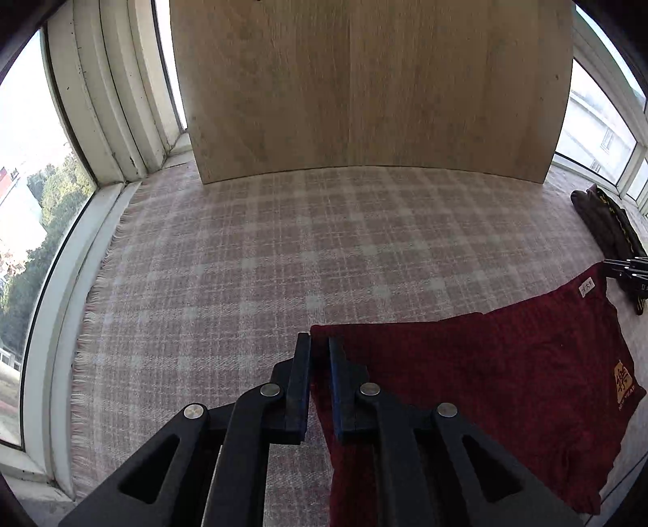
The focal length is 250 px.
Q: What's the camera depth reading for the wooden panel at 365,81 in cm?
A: 19.3
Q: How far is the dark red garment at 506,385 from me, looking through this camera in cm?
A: 11.9
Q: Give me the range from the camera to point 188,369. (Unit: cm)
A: 14.6
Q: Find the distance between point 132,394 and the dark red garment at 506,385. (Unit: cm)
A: 26.7
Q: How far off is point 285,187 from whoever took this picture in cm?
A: 24.9
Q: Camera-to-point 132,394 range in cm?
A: 13.1
